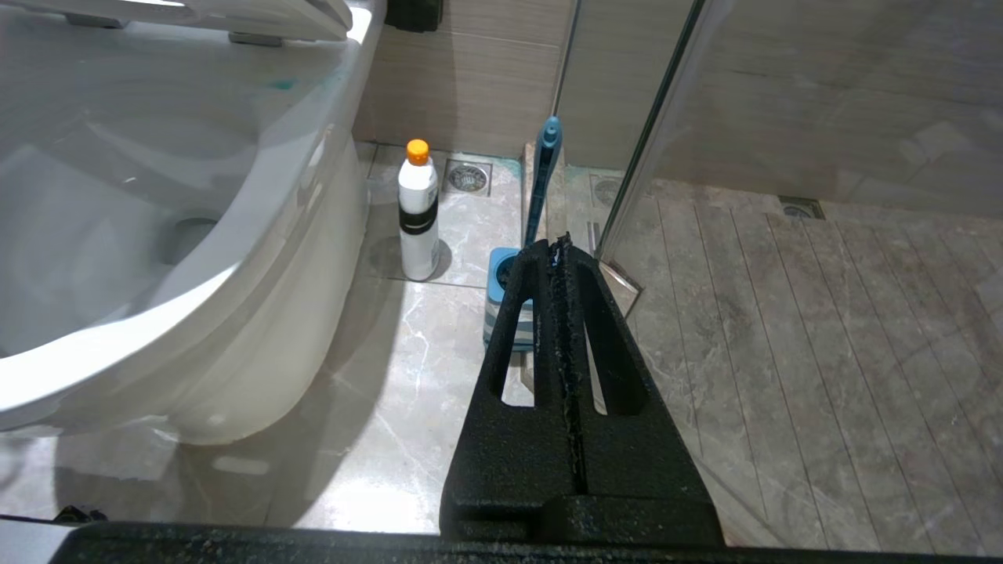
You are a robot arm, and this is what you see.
- gripper aperture needed for the cleaner? [centimetres] Return JSON.
- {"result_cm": 6.2}
- Say how far the bowl is from the cleaner. [centimetres] Return JSON.
- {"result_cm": 36.6}
- depth of the bowl
[centimetres] Return JSON.
- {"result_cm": 43.2}
